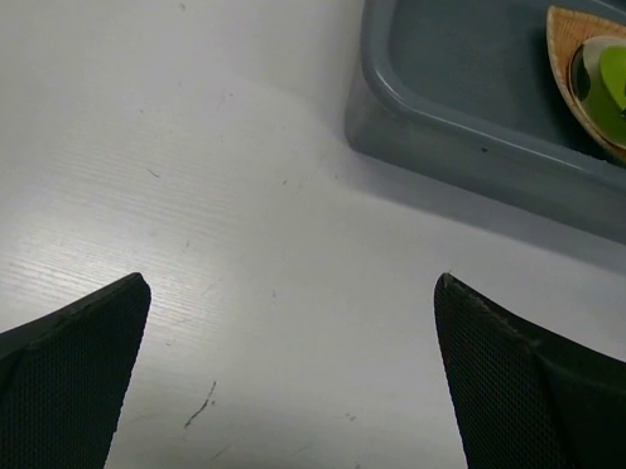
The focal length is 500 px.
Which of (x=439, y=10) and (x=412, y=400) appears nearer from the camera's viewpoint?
(x=412, y=400)

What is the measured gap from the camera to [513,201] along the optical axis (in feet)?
1.60

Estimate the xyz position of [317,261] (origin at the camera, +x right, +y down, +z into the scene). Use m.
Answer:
(0.004, 0.024, 0.440)

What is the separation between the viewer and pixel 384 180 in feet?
1.56

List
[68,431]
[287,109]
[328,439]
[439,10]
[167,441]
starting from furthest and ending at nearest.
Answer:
1. [439,10]
2. [287,109]
3. [328,439]
4. [167,441]
5. [68,431]

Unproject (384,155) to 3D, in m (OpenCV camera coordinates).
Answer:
(0.066, -0.073, 0.460)

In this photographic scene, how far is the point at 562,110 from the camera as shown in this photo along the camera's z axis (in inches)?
21.71

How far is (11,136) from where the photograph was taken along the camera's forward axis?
392mm

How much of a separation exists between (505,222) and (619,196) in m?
0.13

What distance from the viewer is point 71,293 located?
0.38 metres

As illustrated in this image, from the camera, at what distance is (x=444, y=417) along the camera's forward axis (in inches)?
17.37

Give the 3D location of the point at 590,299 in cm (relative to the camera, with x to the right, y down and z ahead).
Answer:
(28.5, 6.7, 51.1)

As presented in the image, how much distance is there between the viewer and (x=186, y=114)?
0.44 meters

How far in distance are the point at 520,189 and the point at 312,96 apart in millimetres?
211

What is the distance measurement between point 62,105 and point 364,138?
10.13 inches

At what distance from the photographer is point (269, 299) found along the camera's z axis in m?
0.42

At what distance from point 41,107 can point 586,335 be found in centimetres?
55.1

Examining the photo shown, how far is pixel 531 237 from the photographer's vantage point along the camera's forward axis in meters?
0.51

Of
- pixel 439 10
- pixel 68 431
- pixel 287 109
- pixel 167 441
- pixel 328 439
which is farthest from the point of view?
pixel 439 10

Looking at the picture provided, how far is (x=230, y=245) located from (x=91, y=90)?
0.586ft

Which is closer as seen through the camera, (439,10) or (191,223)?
(191,223)

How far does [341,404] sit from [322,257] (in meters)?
0.12

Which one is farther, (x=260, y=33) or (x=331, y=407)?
(x=260, y=33)
